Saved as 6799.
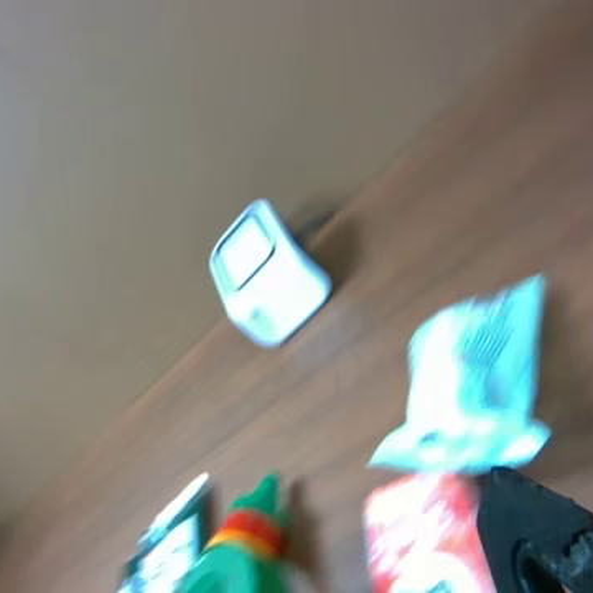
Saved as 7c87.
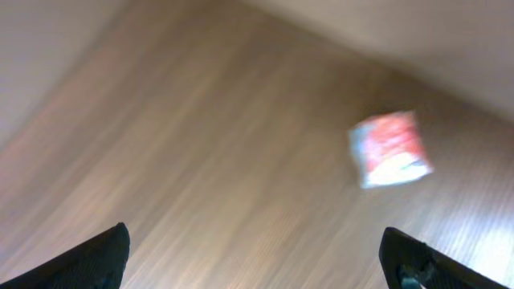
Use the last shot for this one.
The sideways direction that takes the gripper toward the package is right.
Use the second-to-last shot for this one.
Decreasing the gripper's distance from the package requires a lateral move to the right.
